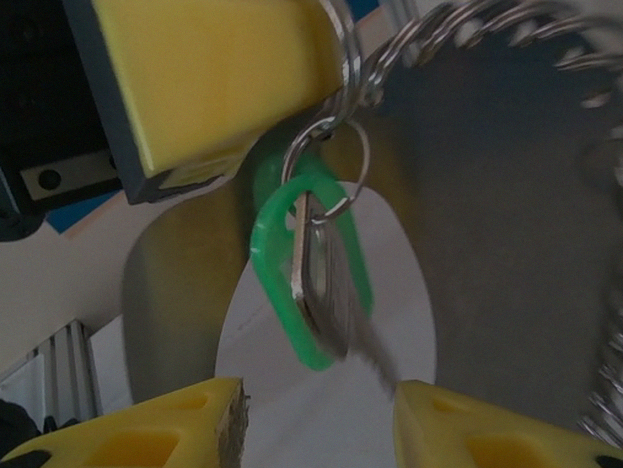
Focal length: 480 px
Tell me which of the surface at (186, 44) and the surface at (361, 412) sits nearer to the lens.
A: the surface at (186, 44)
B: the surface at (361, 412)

A

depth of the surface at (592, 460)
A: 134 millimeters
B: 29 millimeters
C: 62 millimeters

C

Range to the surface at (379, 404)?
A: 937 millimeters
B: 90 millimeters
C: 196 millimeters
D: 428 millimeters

D

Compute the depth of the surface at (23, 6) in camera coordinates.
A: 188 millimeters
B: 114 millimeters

B

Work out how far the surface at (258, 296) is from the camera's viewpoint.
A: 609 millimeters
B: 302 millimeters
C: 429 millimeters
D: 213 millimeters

A

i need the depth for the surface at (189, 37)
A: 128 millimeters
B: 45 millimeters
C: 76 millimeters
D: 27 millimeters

C

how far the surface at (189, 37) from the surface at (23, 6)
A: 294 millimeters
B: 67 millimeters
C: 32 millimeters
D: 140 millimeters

B

